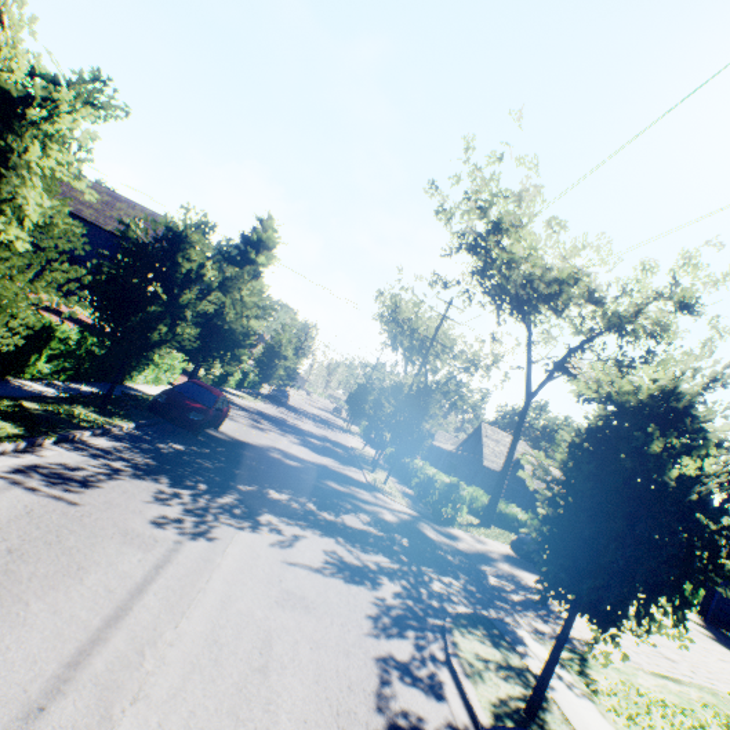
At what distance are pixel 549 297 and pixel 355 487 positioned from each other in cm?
1890

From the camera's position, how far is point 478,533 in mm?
22027

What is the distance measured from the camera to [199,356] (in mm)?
21015

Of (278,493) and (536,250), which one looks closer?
(278,493)

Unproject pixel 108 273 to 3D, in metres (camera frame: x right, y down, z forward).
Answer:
(-7.47, -2.60, 13.70)

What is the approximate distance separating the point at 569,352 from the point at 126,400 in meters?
22.5

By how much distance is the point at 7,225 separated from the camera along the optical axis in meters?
6.86

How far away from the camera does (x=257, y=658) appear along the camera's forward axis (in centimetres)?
548

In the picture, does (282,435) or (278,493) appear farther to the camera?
(282,435)

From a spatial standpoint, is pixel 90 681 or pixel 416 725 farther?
pixel 416 725

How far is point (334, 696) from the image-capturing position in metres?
5.36

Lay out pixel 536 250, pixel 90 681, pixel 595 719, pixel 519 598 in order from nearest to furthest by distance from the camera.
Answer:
1. pixel 90 681
2. pixel 595 719
3. pixel 519 598
4. pixel 536 250

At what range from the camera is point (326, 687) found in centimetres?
546

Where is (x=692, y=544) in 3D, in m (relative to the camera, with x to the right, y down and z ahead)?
(4.32, 2.37, 5.40)

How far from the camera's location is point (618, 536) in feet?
19.8

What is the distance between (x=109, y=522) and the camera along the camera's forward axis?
7.44m

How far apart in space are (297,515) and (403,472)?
68.7 feet

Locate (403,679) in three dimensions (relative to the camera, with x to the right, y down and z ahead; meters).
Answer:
(0.59, 4.79, 6.36)

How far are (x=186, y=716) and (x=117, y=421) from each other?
35.6 ft

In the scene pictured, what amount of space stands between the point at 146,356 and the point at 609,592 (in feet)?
43.4

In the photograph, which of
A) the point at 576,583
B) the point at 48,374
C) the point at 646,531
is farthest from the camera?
the point at 48,374

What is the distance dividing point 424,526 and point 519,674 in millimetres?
10072

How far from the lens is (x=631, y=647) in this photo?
39.4 feet
